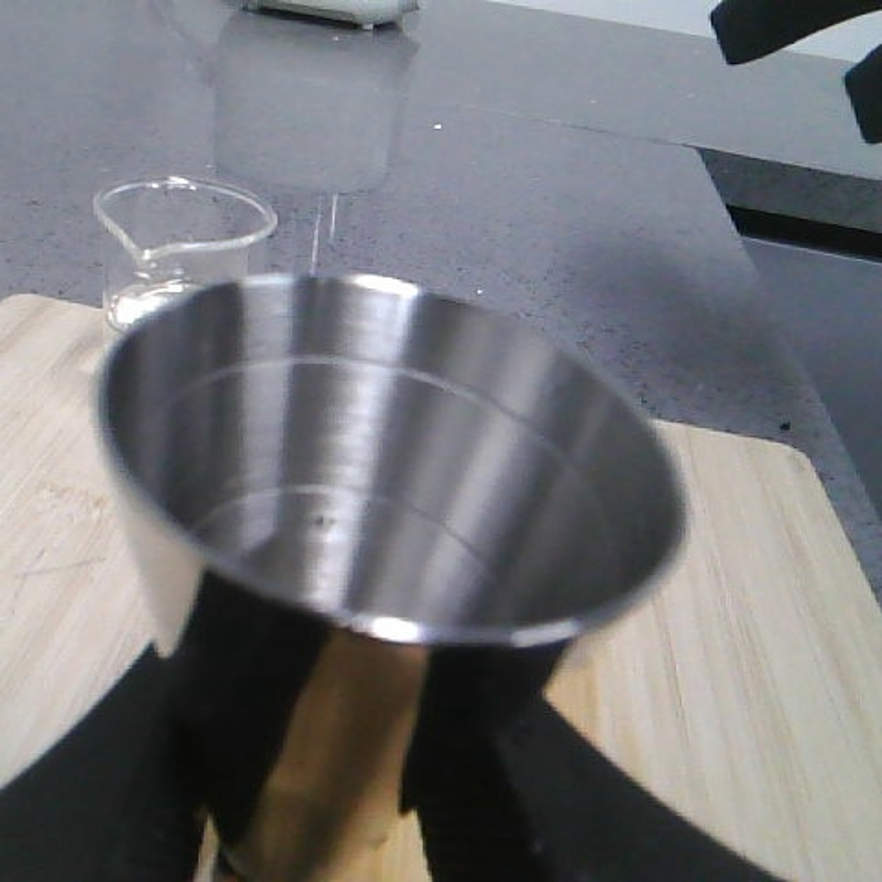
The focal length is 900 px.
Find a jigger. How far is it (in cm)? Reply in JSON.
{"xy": [386, 497], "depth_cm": 9.7}
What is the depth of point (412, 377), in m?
0.091
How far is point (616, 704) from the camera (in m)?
0.199
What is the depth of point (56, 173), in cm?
48.1
